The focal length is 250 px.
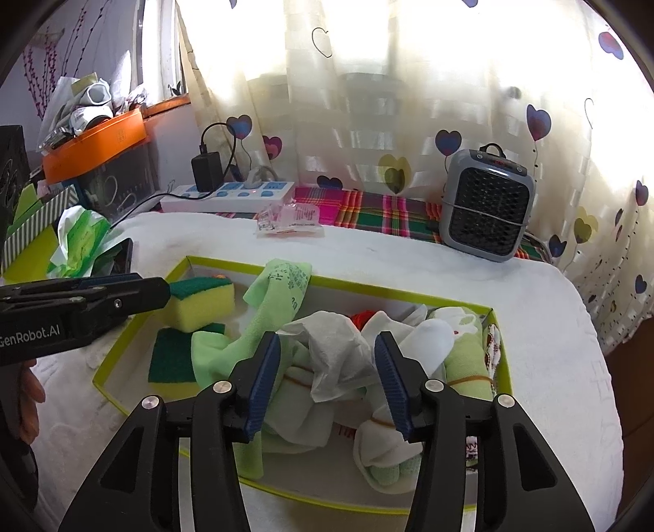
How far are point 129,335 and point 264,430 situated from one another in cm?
13.3

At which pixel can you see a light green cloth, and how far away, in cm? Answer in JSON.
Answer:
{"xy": [278, 307], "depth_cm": 13.6}

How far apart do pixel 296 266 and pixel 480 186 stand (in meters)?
0.23

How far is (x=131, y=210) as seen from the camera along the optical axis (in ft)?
1.36

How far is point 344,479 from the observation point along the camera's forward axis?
11.2 cm

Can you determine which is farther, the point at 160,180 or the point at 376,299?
the point at 160,180

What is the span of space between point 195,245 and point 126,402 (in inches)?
8.35

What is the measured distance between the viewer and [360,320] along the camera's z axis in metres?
0.18

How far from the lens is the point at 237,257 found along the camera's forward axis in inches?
10.68

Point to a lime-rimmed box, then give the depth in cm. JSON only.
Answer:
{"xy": [368, 288], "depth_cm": 19.1}

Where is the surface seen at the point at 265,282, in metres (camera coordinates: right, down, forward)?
(-0.037, 0.005, 0.152)

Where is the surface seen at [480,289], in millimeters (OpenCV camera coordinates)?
(170, 16, 239)

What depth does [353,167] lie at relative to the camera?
15.95 inches

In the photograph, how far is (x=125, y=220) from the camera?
33.9 cm

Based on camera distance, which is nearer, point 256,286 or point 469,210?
point 256,286

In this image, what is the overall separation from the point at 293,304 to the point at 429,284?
163 mm

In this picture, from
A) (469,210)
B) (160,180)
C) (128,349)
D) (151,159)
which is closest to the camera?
(128,349)

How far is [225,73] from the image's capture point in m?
0.29

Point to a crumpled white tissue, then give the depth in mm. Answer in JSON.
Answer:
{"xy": [339, 355], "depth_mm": 116}

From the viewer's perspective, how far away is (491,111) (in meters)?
0.26

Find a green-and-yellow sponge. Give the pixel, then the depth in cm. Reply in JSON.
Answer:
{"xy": [202, 301], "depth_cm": 15.2}
